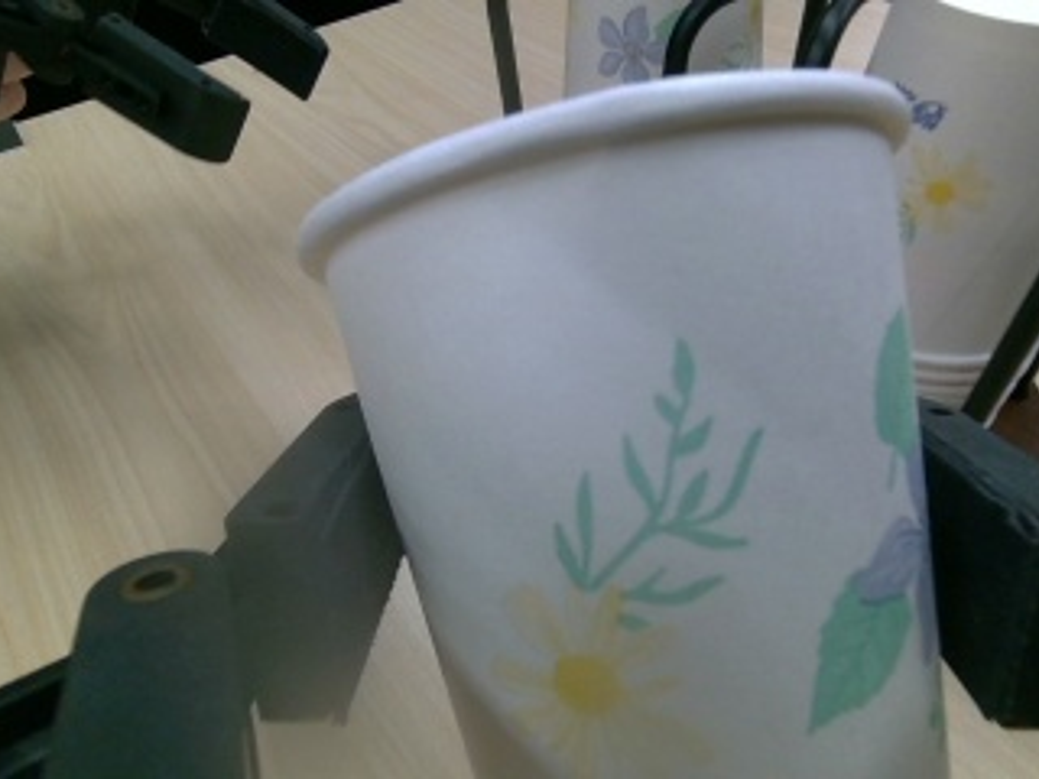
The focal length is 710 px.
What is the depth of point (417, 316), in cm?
6.2
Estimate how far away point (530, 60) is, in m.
0.452
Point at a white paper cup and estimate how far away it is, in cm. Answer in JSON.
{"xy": [647, 439], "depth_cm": 5.8}
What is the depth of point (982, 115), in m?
0.142
